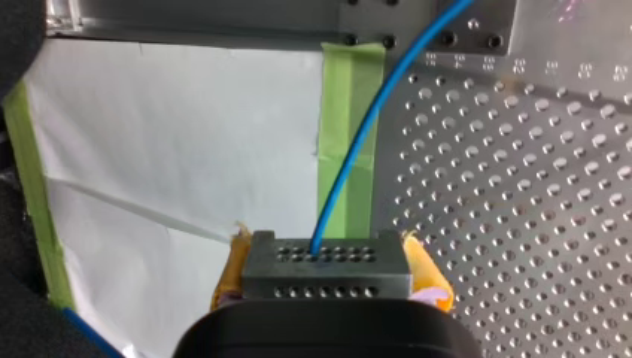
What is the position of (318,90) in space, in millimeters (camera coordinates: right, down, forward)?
(0, -83, 369)

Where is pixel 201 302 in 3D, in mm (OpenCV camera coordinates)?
(-137, 131, 531)

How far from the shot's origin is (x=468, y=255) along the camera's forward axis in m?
0.372

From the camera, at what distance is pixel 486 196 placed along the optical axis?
345 millimetres

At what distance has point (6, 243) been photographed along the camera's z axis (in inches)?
25.15

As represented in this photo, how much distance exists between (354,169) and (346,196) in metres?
0.026

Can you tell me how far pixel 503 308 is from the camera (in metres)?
0.372

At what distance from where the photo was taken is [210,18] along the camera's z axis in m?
0.388

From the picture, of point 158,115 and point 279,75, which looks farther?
point 158,115

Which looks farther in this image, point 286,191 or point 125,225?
point 125,225

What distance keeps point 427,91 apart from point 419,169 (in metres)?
0.062

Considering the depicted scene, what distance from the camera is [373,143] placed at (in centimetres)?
36.6

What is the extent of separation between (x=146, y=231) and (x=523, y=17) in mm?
431

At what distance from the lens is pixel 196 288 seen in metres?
0.525

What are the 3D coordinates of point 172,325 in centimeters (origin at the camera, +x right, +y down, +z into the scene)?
(-18.7, 17.2, 57.8)

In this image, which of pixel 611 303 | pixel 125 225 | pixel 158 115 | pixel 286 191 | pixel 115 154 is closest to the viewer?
pixel 611 303

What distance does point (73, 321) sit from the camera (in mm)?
644

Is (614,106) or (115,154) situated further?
(115,154)

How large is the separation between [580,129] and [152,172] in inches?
15.70

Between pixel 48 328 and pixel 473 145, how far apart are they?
1.989 feet

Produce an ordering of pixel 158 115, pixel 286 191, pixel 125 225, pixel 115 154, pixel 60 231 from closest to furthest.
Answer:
1. pixel 286 191
2. pixel 158 115
3. pixel 115 154
4. pixel 125 225
5. pixel 60 231

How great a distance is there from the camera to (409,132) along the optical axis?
1.161ft

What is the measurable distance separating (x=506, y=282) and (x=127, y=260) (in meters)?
0.432
